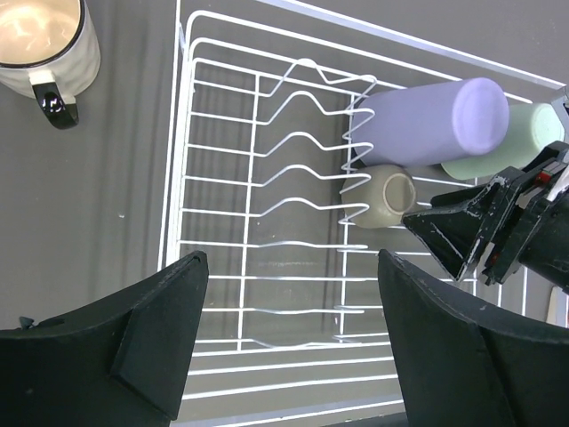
Q1. Splitting the image with a vertical line between the mug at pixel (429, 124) and the mint-green cup, is the mug in the right or left part?
A. right
B. left
A1. B

Q2. With x set to the mug's center column, would img[:, x:] contain the mint-green cup's center?
A. no
B. yes
A2. B

